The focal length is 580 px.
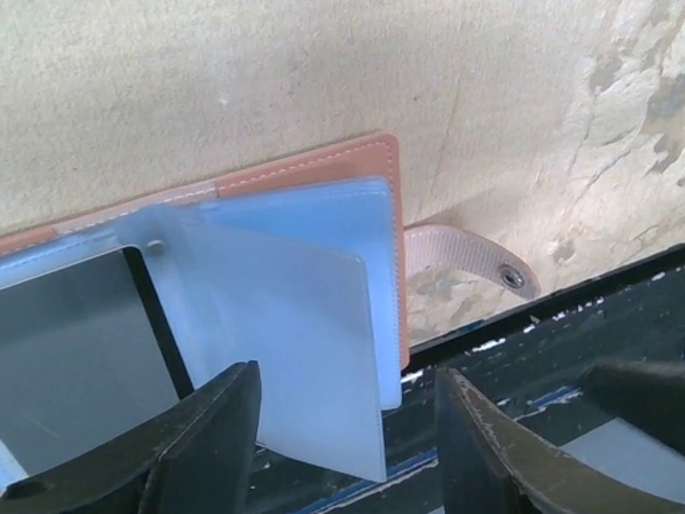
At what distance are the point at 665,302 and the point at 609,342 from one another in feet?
0.140

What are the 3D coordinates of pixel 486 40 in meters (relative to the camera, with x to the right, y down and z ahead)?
(0.046, -0.069, 0.183)

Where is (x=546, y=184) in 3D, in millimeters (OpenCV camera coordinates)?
(83, -29, 230)

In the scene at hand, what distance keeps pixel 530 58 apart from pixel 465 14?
0.109ft

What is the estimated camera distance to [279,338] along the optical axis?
166 millimetres

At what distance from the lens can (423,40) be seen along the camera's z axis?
0.174 m

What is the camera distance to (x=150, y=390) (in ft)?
0.603

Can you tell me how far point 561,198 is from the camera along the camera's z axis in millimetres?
239

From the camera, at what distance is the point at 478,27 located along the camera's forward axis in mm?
180

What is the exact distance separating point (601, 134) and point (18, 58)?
20.2 centimetres

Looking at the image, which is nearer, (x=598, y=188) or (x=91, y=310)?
(x=91, y=310)

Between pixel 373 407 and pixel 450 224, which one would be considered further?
pixel 450 224

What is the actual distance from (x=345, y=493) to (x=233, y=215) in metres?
0.164

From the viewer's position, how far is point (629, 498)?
65 millimetres

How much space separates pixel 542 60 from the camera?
0.647 ft

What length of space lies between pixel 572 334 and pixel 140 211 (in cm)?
22.4

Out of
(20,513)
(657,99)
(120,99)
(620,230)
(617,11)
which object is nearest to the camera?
(20,513)

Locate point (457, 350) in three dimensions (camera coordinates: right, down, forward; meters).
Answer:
(0.053, 0.043, 0.258)

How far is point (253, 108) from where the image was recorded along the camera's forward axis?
162 millimetres

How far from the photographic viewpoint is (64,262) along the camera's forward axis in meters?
0.152

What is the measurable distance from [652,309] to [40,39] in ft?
1.022

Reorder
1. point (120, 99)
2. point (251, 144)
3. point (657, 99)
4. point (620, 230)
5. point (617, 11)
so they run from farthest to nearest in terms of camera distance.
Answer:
point (620, 230)
point (657, 99)
point (617, 11)
point (251, 144)
point (120, 99)

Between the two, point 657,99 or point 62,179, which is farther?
point 657,99
